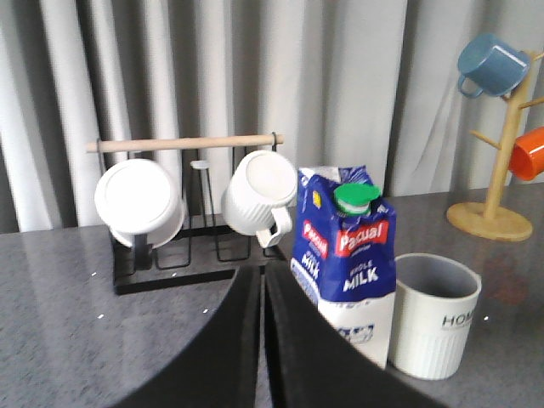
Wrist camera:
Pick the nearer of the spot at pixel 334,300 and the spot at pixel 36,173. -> the spot at pixel 334,300
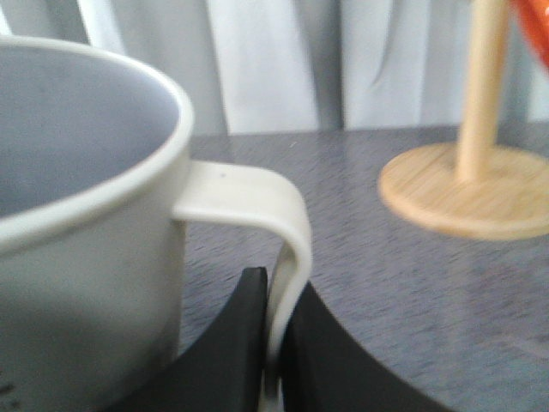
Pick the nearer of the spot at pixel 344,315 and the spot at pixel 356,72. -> the spot at pixel 344,315
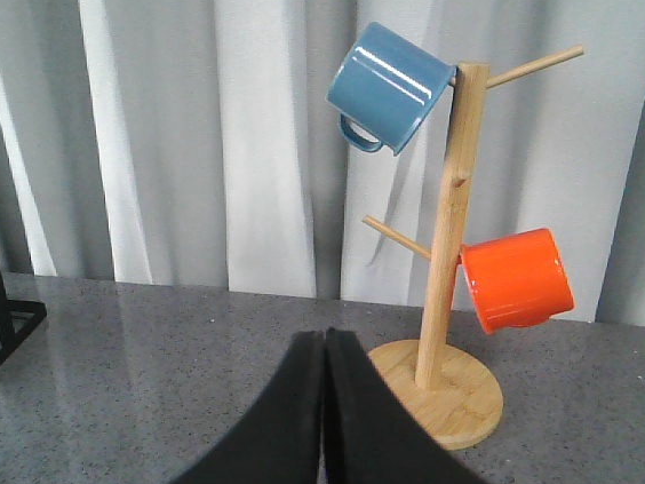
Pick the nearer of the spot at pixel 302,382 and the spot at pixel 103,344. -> the spot at pixel 302,382
